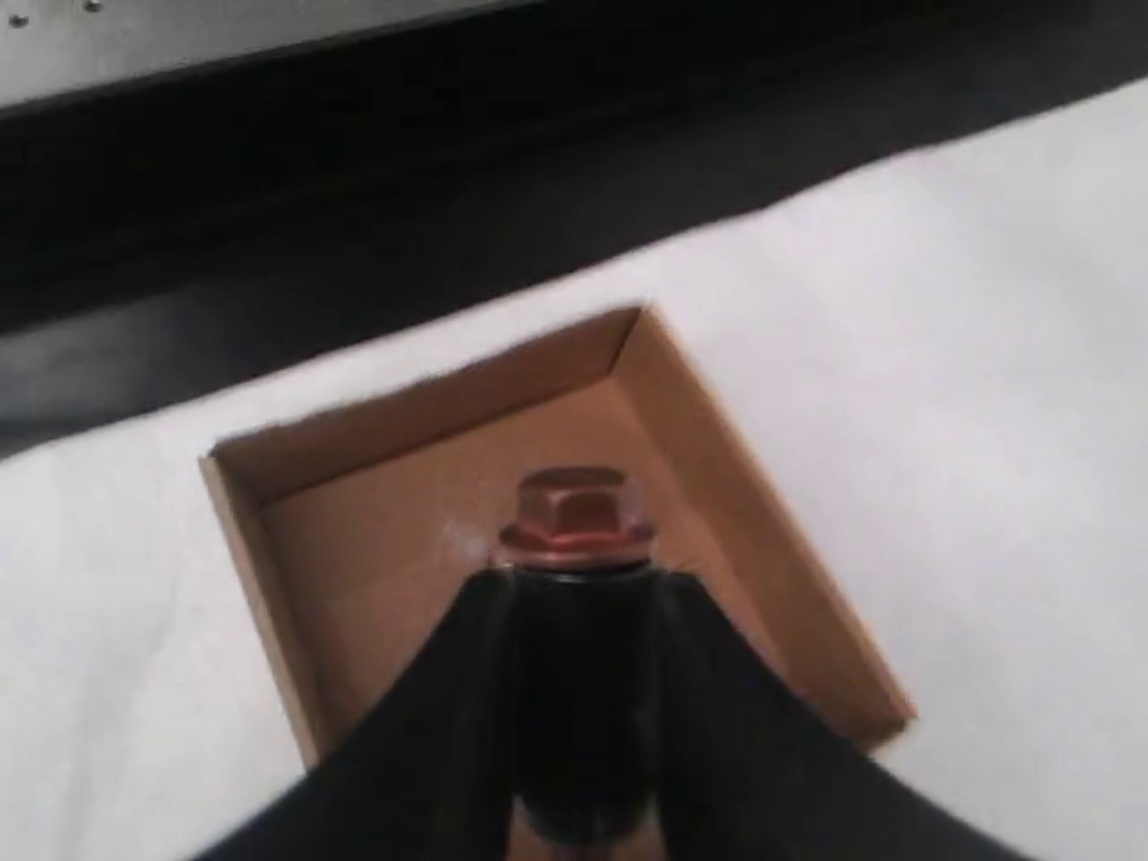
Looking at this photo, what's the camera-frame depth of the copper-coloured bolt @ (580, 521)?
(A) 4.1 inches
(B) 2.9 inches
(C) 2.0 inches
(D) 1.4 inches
(A) 4.1 inches
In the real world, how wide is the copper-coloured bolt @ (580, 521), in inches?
0.6 inches.
